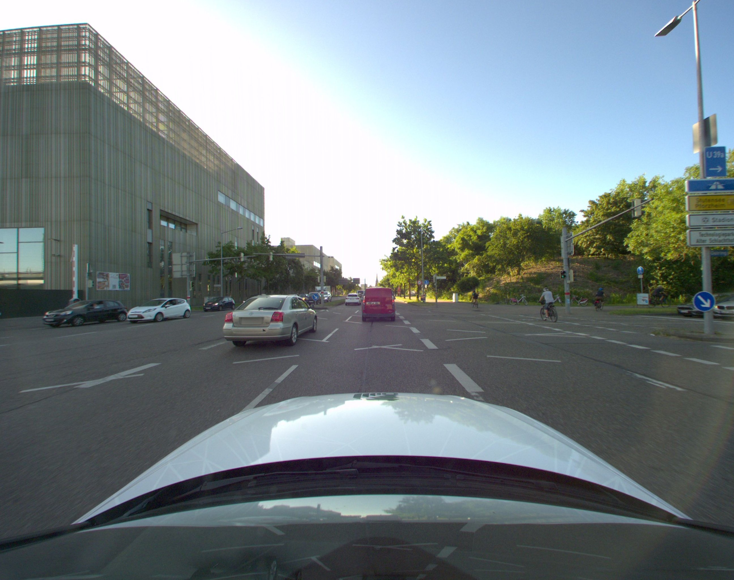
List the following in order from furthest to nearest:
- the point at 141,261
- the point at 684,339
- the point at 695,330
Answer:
1. the point at 141,261
2. the point at 695,330
3. the point at 684,339

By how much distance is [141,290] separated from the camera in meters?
31.3

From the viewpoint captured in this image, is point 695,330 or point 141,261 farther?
point 141,261

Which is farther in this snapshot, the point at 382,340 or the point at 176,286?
the point at 176,286

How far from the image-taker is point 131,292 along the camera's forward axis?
30.1 meters

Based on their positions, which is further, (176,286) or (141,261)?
(176,286)

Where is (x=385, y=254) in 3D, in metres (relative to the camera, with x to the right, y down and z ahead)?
(2.39, -6.08, 49.63)

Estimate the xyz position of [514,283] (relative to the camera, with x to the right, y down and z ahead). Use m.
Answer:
(17.20, -0.61, 33.17)

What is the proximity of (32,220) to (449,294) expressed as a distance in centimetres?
4759

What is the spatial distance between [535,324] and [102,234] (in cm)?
3746

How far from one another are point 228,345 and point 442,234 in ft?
206

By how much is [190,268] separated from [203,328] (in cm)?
2046

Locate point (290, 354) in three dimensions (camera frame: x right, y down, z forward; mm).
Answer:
(-1989, 1583, 6667)

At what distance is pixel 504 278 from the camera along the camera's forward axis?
3791 cm

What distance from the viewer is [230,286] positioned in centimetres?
5041

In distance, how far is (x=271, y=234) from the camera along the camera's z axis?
50236mm

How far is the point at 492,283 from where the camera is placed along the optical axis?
1542 inches

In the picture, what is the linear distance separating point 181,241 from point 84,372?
39.4 m

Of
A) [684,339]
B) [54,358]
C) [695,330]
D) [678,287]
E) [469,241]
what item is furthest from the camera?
[469,241]

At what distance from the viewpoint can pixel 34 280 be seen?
28675 millimetres

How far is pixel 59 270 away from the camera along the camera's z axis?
2552 centimetres

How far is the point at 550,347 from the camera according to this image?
6.92 m

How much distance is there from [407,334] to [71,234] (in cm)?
3423
